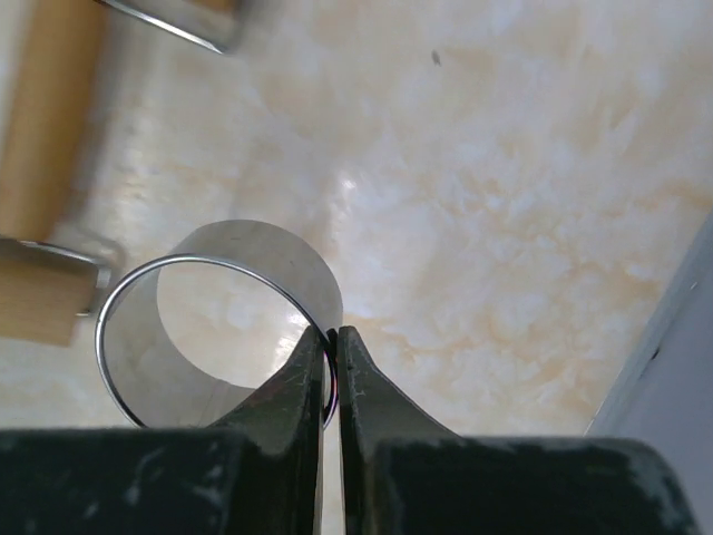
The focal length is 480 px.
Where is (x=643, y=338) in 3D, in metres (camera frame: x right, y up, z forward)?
(0.158, -0.039, 0.266)

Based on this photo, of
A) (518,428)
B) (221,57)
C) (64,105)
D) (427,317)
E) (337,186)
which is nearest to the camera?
(64,105)

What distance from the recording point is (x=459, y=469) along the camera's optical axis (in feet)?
0.106

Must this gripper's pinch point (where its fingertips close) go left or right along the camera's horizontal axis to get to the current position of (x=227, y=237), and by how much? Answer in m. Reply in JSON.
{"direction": "left", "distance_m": 0.032}

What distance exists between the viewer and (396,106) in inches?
8.24

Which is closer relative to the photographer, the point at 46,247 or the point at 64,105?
the point at 64,105

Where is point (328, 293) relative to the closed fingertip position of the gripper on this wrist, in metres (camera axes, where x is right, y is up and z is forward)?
(-0.002, 0.013, 0.007)

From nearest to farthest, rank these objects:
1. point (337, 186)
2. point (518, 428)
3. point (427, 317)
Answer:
1. point (337, 186)
2. point (427, 317)
3. point (518, 428)

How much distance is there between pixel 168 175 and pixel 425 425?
16.8 centimetres

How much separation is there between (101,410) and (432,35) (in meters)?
0.231

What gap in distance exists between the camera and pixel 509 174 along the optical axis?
22.6 cm

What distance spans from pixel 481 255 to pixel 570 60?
0.312 ft

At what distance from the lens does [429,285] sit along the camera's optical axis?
0.777 ft

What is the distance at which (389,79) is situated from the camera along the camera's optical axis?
206mm

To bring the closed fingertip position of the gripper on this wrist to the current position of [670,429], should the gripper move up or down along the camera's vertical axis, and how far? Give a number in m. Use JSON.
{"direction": "down", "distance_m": 0.072}

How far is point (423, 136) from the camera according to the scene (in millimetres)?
215

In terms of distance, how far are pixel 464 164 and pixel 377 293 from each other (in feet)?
0.238

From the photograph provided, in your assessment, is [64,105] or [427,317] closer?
[64,105]

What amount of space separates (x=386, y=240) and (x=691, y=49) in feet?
0.540

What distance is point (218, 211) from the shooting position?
0.693ft

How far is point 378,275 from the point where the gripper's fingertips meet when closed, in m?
0.086

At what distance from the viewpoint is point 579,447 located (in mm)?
34

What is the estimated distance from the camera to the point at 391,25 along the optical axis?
200mm

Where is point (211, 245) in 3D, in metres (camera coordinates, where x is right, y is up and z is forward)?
(-0.042, 0.006, 0.139)

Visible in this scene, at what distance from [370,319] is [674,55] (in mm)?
186

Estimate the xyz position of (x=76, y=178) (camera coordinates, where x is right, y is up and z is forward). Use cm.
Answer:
(-11.7, 3.7, 19.8)

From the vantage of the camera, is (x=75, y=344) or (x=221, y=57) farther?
(x=75, y=344)
